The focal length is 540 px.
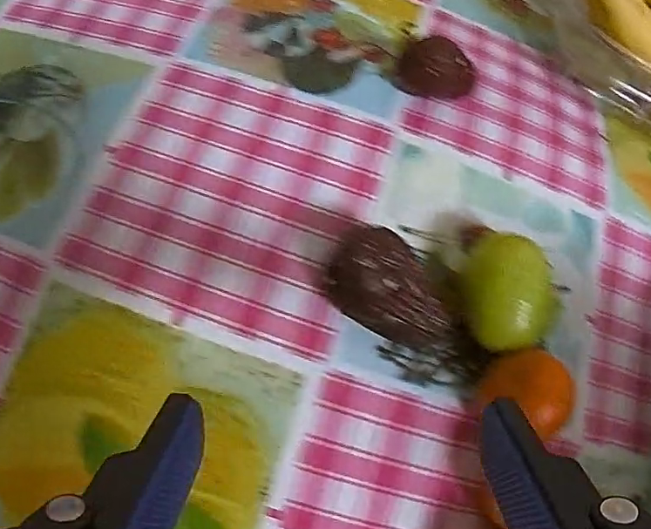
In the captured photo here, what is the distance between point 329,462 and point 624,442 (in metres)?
0.141

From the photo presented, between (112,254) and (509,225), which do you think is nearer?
(112,254)

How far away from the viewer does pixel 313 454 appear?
19.3 centimetres

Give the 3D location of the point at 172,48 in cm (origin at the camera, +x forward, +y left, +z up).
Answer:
(25.7, 8.1, 11.3)

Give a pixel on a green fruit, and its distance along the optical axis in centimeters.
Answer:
[505, 288], 19.9 centimeters

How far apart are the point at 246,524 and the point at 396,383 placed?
0.081 meters

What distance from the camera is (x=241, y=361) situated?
7.97 inches

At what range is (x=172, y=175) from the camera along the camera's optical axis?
0.753ft

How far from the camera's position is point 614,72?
0.271 metres

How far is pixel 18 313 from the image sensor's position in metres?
0.191

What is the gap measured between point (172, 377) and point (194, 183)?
86mm

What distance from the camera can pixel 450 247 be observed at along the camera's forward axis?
0.240 meters

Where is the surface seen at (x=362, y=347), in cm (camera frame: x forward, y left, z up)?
(21.4, -1.5, -3.3)

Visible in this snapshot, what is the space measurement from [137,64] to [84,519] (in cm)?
24.2

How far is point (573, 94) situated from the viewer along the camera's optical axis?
0.304m

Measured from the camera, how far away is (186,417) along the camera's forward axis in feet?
0.297

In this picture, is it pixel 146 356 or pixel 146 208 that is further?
pixel 146 208

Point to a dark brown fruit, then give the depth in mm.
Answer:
(383,288), 197 mm

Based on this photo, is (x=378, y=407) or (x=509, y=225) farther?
(x=509, y=225)
